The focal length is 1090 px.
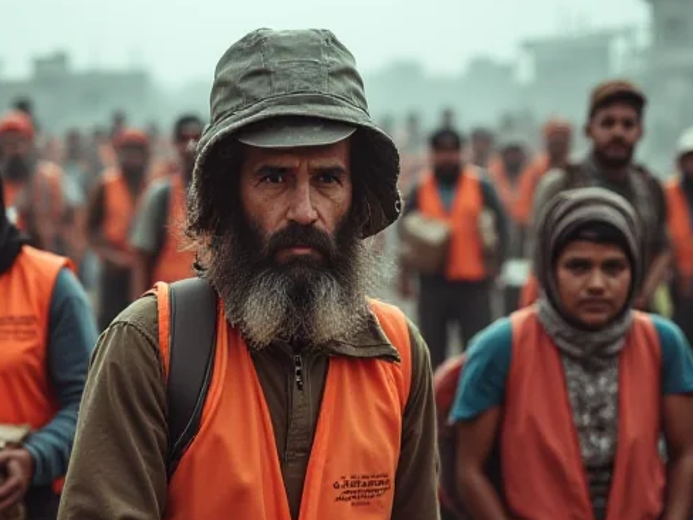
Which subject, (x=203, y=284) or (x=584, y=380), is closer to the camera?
(x=203, y=284)

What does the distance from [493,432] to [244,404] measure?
1.58 m

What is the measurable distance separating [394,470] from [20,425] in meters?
1.55

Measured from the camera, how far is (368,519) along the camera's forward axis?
6.89 ft

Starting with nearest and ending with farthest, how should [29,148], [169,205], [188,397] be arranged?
[188,397] < [169,205] < [29,148]

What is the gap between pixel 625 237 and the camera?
342cm

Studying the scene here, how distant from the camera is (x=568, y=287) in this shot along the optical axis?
11.2ft

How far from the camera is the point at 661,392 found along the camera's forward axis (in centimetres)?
335

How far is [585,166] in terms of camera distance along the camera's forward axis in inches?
232

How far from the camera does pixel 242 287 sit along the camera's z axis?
2086 mm

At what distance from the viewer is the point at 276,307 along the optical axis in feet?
6.74

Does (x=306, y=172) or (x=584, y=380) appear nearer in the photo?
(x=306, y=172)

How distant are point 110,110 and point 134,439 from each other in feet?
171

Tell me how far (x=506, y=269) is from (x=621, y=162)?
3445mm

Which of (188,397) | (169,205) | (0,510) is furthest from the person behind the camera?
(169,205)

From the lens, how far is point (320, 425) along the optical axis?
2048 mm

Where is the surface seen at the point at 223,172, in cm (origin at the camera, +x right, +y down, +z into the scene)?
(-25, -18, 222)

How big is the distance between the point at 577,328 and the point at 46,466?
166 cm

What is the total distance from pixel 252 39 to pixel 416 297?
721 cm

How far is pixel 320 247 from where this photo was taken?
2.16 metres

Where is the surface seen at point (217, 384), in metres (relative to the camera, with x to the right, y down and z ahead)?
(-0.23, 0.23, 1.98)

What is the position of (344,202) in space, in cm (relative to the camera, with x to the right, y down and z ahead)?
(0, -12, 221)

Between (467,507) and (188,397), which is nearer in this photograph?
(188,397)
